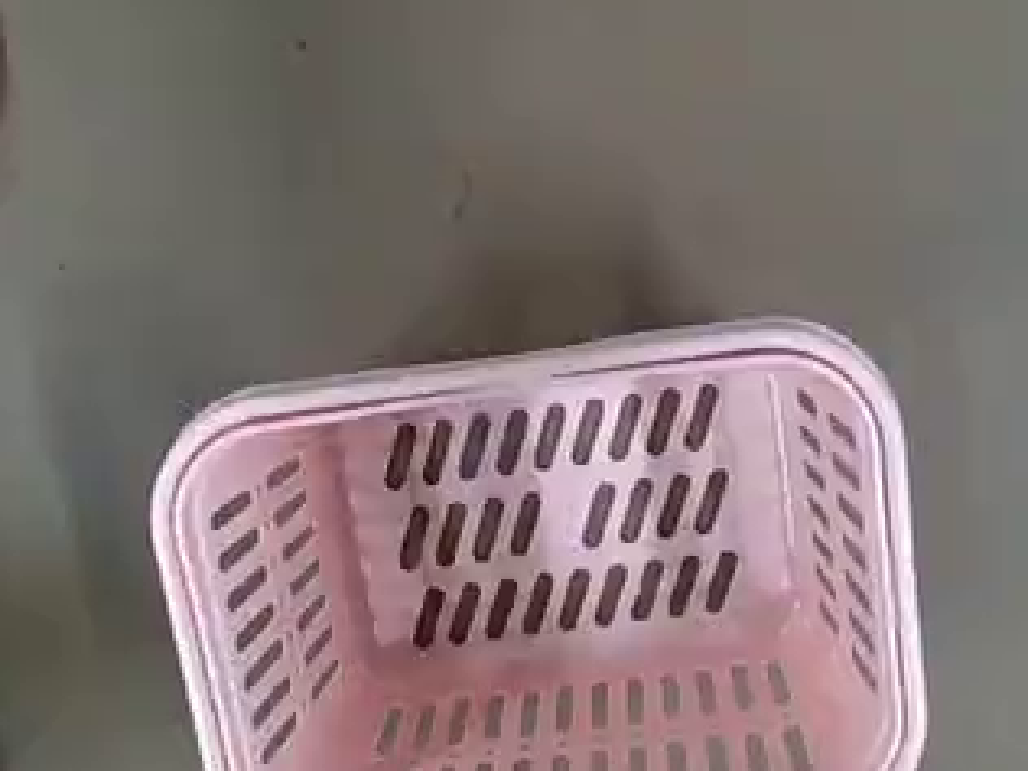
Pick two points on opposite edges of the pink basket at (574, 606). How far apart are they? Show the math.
Physical size: about 27.5 cm
Opposite edges: (180, 652), (914, 567)
Size in pixels = sqrt((914 - 180)^2 + (652 - 567)^2) = 739 px
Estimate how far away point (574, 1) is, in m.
0.560
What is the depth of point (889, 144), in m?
0.569
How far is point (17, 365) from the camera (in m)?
0.605
